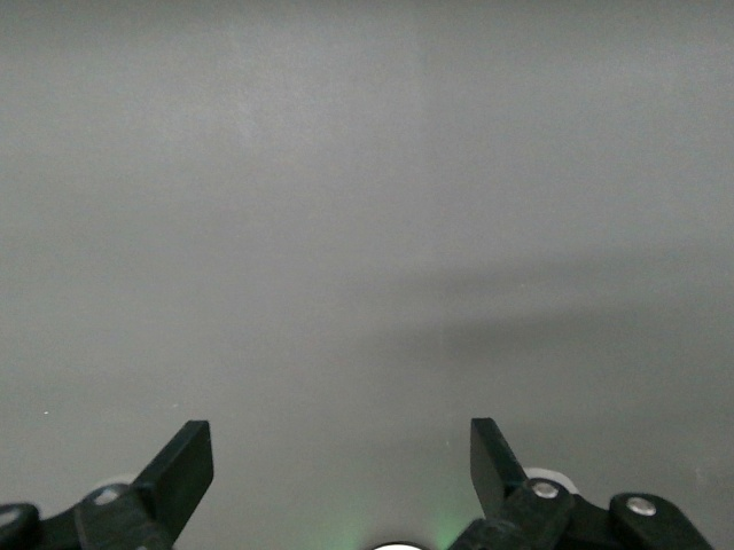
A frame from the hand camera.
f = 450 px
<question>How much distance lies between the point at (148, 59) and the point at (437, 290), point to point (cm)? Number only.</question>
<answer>44.4</answer>
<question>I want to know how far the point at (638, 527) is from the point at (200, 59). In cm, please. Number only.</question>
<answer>58.2</answer>
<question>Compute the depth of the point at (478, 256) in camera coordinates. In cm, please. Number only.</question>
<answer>56.6</answer>
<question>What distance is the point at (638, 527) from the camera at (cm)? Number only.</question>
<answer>9.1</answer>
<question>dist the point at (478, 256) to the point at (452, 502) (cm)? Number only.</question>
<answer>37.1</answer>
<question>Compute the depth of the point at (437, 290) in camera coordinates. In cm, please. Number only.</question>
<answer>57.7</answer>
